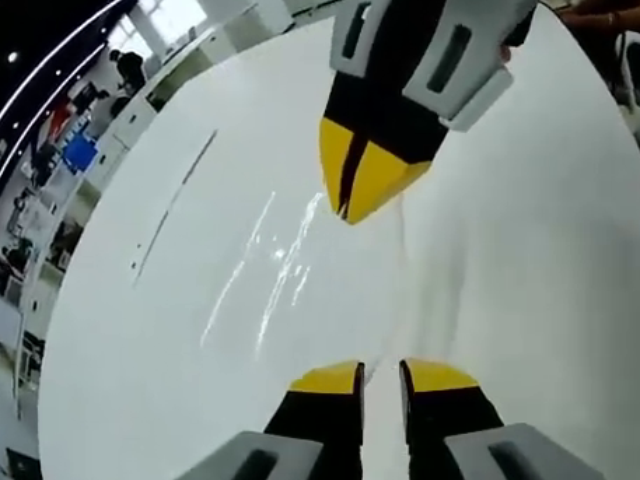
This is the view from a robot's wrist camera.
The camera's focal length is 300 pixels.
What's the distance from my viewpoint to the surface at (270, 223)? Round it. Write numbers in words.
twenty-nine centimetres
How far back from the lens is the white table near (552, 279)? Round it. Write numbers in words.
fourteen centimetres
Between the surface at (576, 438) and the surface at (342, 286), which is at greater depth?
the surface at (342, 286)
Of the two, the surface at (581, 287) and the surface at (584, 364), which one is farther back?
the surface at (581, 287)
What's the camera's distance to the surface at (528, 97)? Round it. Write numbers in words.
twenty-one centimetres
i need the depth for the surface at (216, 392)
Round it. Write numbers in words.
twenty-two centimetres
